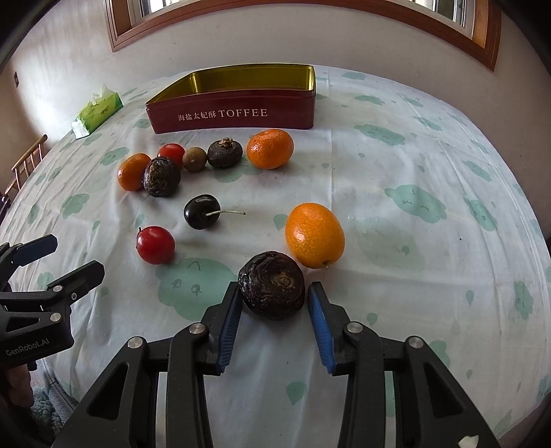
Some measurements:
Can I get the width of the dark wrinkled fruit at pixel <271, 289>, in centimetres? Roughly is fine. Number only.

3

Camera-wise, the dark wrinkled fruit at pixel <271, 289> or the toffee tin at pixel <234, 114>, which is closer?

dark wrinkled fruit

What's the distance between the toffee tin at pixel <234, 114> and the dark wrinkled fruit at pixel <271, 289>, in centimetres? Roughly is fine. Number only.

22

